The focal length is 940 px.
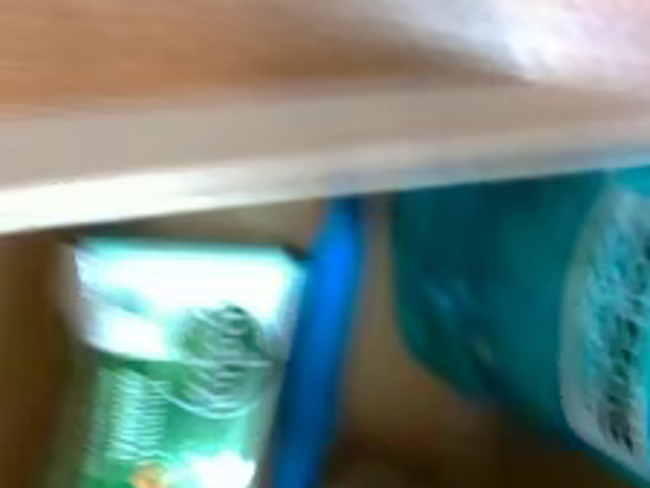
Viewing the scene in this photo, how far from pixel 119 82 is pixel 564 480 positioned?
16.9 cm

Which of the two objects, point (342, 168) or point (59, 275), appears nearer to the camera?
point (342, 168)

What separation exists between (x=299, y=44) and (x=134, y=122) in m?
0.049

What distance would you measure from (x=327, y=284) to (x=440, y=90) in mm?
64

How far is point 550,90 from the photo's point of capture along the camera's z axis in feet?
0.955

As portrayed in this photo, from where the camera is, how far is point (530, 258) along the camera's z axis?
8.75 inches

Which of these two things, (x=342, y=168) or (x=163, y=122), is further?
(x=163, y=122)

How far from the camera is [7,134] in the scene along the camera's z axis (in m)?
0.218

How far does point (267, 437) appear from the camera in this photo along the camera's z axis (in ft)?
0.852

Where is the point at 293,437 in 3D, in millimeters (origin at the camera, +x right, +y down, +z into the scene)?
(-10, 53, 263)

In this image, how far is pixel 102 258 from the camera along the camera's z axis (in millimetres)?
208

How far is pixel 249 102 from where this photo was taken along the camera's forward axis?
0.247m

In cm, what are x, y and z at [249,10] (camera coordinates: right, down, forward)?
(-2.0, -6.0, 24.0)

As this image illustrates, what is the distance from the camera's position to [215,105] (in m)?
0.242

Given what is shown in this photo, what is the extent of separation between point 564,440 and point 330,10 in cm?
12.0

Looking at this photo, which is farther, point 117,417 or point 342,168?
point 117,417

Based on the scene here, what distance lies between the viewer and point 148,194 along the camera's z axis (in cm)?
13.8

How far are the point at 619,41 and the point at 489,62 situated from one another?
0.146 feet

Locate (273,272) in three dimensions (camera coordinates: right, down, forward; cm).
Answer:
(-1.3, 0.7, 22.8)

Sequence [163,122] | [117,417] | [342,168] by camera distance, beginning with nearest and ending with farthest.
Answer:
[342,168] → [117,417] → [163,122]

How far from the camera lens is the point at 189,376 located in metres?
0.221

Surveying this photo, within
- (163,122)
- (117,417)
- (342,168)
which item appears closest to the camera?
(342,168)
